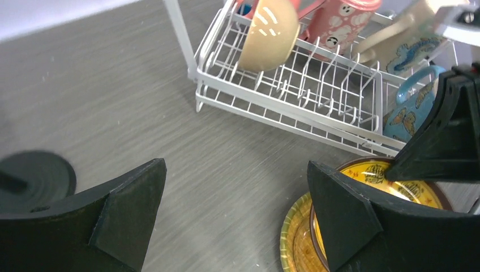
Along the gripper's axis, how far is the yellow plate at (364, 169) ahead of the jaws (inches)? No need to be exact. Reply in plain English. Counting only the direction the gripper points, the yellow plate at (364, 169) is ahead of the jaw tips by 3 in.
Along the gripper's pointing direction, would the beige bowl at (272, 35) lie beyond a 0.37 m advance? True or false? False
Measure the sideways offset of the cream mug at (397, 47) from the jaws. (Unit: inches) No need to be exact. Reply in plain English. In the left-right direction, the cream mug at (397, 47) is displaced from the claw by 10 in right.
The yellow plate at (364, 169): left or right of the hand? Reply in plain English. To grasp the yellow plate at (364, 169), the jaws have to slide right.
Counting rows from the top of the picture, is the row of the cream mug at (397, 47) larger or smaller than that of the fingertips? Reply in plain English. The row number is smaller for the cream mug at (397, 47).
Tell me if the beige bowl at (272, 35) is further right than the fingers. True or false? True
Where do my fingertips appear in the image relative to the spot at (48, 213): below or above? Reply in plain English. In the image, the fingertips are above the spot at (48, 213).
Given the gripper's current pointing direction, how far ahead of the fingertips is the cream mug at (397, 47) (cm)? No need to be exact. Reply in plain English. Along the gripper's pointing direction, the cream mug at (397, 47) lies ahead of the fingertips by 28 cm.
